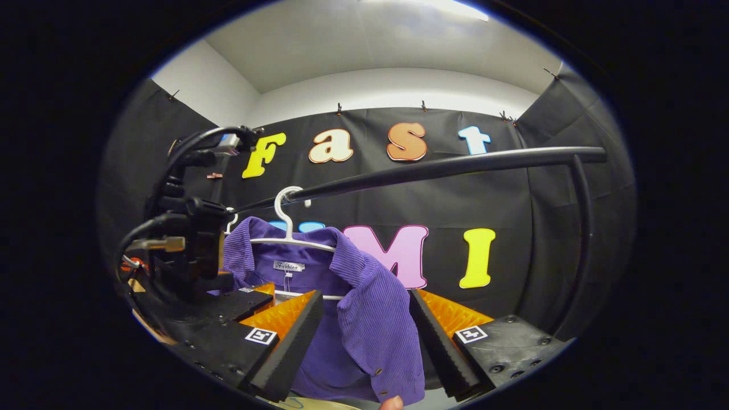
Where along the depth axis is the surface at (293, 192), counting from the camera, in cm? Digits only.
26.2
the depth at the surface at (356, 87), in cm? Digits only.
129.2
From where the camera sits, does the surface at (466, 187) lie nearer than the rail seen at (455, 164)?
No.
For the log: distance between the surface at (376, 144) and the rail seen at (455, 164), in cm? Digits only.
76.4
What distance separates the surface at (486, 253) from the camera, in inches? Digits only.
25.2
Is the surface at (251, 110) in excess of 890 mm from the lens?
Yes.
